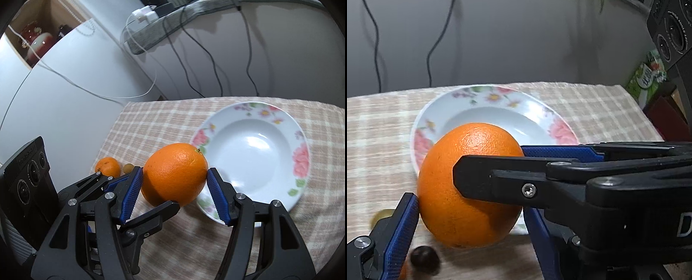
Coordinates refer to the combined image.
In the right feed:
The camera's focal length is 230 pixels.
### quick check: the spot at x=424, y=40 or the dark round fruit seen at x=425, y=257 closer to cam?
The dark round fruit seen at x=425, y=257

### Need depth of the flowered white plate seen at x=536, y=103 from the camera. Measure in m.
Approx. 0.282 m

### Which is nearer to us in this shot, the large orange seen at x=447, y=213 or the green carton seen at x=646, y=75?
The large orange

### I want to know how far the spot at x=493, y=164 is from the camera. Measure in m.
Approx. 0.088 m

### From where this photo was taken, how far away is the spot at x=644, y=96 (m)?
Approx. 0.781 m

